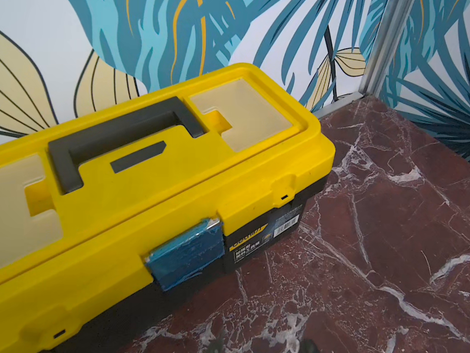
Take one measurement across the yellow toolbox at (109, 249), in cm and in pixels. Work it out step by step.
Physical size ≈ 20.9 cm
Opposite edges: (66, 122), (138, 332)
Size in pixels = √((138 - 66)² + (332 - 122)²) = 222 px
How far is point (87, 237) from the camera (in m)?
0.200
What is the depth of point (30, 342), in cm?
18.9
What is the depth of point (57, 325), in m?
0.196
